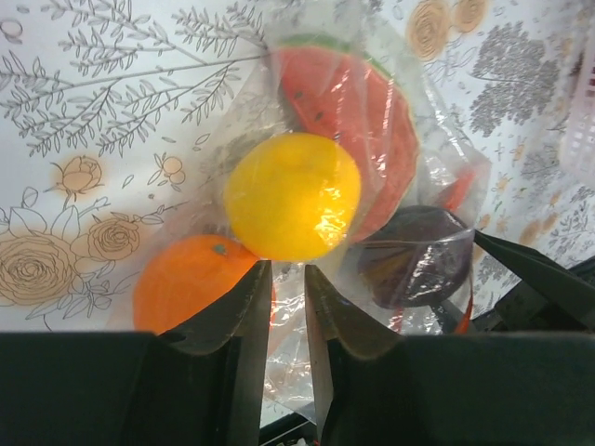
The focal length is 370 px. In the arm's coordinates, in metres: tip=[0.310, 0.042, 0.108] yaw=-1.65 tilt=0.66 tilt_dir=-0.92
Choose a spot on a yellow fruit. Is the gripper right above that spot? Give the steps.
Yellow fruit: at (292, 194)
Where the gripper would land: (251, 235)
Error right in the picture ~ 0.017 m
Error up in the picture ~ 0.020 m
Picture right, in the arm's axes = (cos(yaw), sin(yaw)) = (cos(-1.65), sin(-1.65)) = (-0.079, -0.997)
Picture up, in the arm's axes = (-sin(yaw), cos(yaw)) = (0.997, -0.079)
Move = error right * picture right + error up * picture up = 0.017 * (-0.079, -0.997) + 0.020 * (0.997, -0.079) = (0.019, -0.019) m
Target = tip + move = (0.310, 0.042) + (0.019, -0.019) = (0.329, 0.023) m
Distance to move = sqrt(0.019**2 + (-0.019)**2) = 0.027 m
Lined up (within 0.02 m)? 0.027 >= 0.02, so no
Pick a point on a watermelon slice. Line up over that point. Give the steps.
Watermelon slice: at (346, 101)
Where the gripper would land: (251, 235)
Error right in the picture ~ 0.069 m
Error up in the picture ~ 0.056 m
Picture right, in the arm's axes = (cos(yaw), sin(yaw)) = (cos(-1.65), sin(-1.65)) = (-0.079, -0.997)
Picture up, in the arm's axes = (-sin(yaw), cos(yaw)) = (0.997, -0.079)
Move = error right * picture right + error up * picture up = 0.069 * (-0.079, -0.997) + 0.056 * (0.997, -0.079) = (0.050, -0.073) m
Target = tip + move = (0.310, 0.042) + (0.050, -0.073) = (0.360, -0.031) m
Distance to move = sqrt(0.050**2 + (-0.073)**2) = 0.088 m
Already lined up (within 0.02 m)? 0.088 >= 0.02, so no
